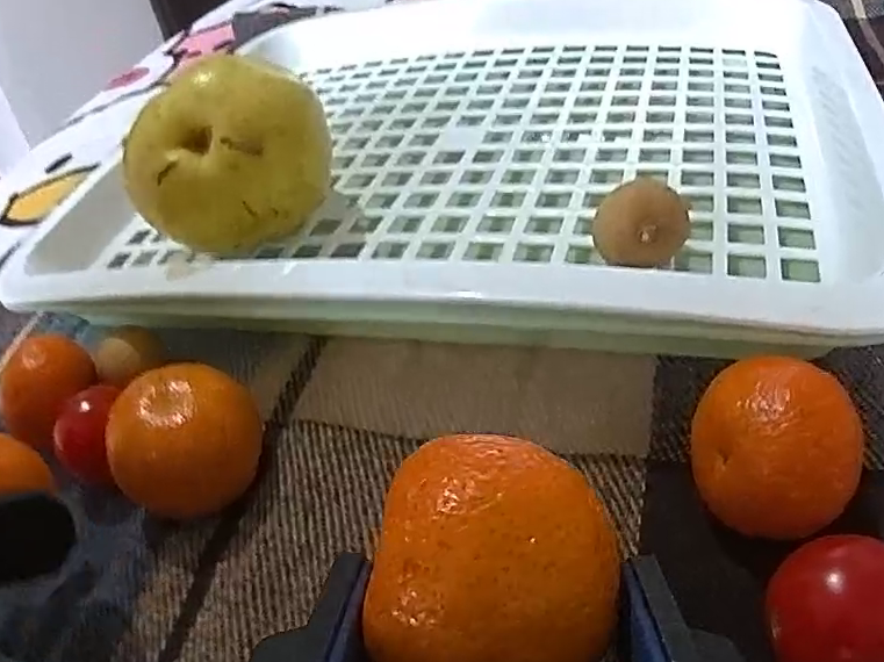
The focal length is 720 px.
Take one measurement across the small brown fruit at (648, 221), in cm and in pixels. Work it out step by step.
Real size ≈ 2.7 cm
Endpoints: (593, 219), (690, 224)
Size in the image = sqrt((690 - 593)^2 + (224 - 219)^2) = 97 px
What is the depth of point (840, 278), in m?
0.18
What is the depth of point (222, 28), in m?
0.57
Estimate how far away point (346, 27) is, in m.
0.37
